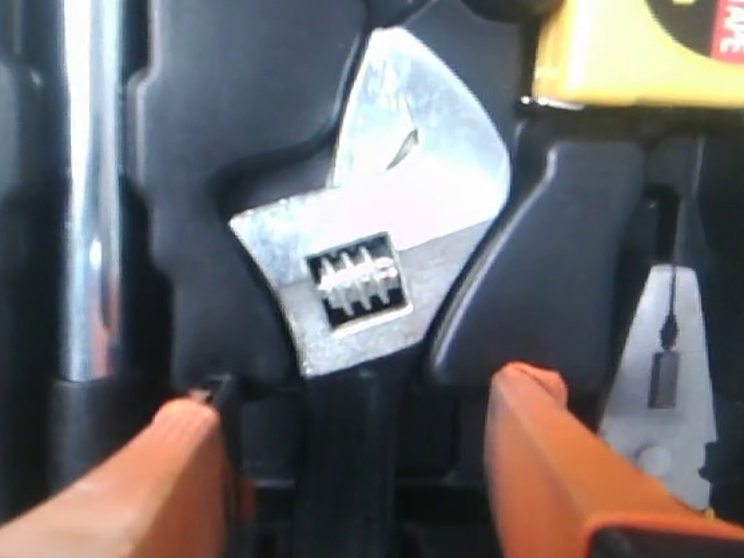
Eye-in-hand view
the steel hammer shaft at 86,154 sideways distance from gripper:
left 5cm
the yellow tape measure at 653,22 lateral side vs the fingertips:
right
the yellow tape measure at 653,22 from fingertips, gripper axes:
right 5cm; up 7cm; forward 1cm
